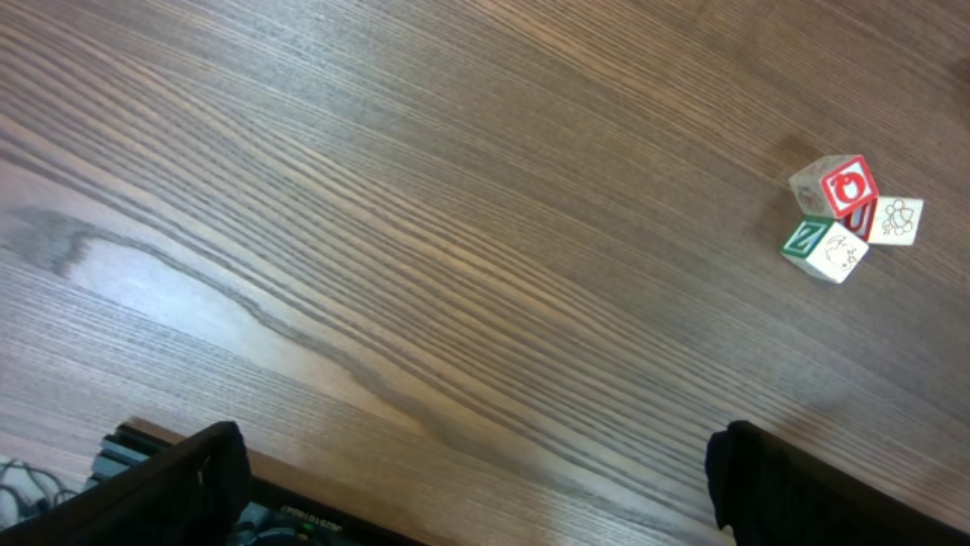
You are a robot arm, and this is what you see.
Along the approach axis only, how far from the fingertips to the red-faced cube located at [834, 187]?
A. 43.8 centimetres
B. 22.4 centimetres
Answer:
B.
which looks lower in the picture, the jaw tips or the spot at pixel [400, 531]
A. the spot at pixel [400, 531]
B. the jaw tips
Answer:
A.
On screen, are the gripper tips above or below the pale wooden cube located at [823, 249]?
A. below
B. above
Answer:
A.
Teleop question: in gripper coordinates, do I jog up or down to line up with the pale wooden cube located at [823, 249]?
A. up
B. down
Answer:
B.
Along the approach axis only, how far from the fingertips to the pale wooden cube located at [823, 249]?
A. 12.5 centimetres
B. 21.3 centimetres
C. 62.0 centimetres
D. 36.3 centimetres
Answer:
B.
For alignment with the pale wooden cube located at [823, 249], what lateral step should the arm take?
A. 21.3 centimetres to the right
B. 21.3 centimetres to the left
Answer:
A.
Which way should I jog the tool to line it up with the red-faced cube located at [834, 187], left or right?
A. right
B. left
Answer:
A.
